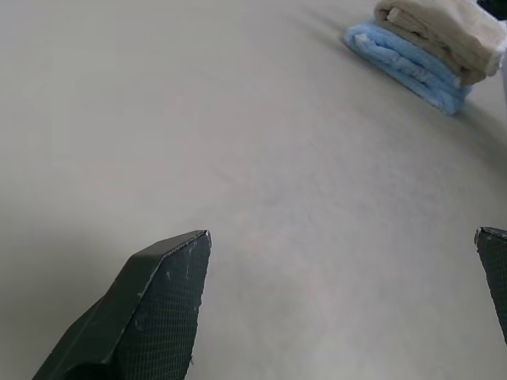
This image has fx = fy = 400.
is the light blue folded towel over 3 cm wide
Return a boolean.
true
Give an estimate of the overall length of the light blue folded towel. Answer in a sentence.
The physical length of the light blue folded towel comes to roughly 15.1 cm.
